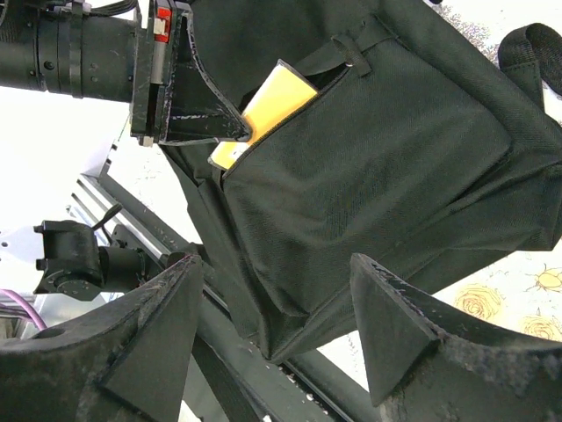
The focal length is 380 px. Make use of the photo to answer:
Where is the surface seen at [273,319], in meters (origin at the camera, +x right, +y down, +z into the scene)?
(-0.007, 0.096, 0.334)

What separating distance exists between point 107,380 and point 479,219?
0.791ft

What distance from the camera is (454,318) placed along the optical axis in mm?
82

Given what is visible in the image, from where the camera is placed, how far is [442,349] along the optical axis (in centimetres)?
6.5

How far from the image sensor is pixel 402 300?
0.09m

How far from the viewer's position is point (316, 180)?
0.998ft

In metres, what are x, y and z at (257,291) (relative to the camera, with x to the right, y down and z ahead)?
(-0.021, 0.073, 0.346)

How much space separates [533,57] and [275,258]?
0.828 feet

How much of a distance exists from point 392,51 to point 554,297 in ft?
0.71

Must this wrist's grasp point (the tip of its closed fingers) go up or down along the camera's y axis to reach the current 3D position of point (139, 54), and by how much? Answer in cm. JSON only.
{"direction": "up", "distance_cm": 12.0}

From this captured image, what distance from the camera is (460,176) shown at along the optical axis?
0.829 ft

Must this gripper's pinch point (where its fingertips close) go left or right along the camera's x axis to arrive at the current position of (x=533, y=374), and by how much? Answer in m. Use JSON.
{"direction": "right", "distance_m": 0.033}

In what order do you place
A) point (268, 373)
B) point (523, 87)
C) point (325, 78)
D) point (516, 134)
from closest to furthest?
point (516, 134), point (523, 87), point (325, 78), point (268, 373)

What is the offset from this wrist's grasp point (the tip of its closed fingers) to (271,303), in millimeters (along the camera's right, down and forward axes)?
(-6, 63, 188)

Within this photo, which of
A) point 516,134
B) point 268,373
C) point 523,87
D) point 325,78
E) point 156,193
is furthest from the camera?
point 156,193

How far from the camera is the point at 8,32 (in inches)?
8.86

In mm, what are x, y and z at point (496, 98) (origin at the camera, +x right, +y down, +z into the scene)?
(149, -77, 262)

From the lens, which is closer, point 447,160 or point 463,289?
point 447,160

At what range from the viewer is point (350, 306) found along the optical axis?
0.963 feet

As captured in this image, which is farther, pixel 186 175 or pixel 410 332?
pixel 186 175

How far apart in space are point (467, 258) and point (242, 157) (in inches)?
7.64

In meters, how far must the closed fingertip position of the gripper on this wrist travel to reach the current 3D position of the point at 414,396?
0.08

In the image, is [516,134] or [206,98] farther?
[206,98]

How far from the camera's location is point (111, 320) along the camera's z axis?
82 mm

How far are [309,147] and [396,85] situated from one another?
0.268ft

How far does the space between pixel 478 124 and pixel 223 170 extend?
0.21m

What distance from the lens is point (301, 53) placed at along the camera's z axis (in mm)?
376
